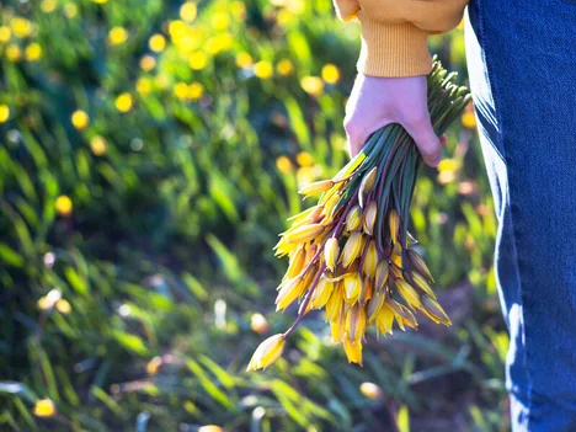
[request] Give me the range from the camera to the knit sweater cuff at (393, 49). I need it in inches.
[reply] About 46.0 inches.
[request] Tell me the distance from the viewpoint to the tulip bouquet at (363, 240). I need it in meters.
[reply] About 1.192 meters.
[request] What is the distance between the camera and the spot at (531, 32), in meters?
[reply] About 1.079 meters.
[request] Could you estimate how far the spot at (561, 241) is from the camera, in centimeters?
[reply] About 112.5 centimeters.
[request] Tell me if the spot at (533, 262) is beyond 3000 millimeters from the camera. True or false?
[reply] False.
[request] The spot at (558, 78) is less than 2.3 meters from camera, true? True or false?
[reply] True.
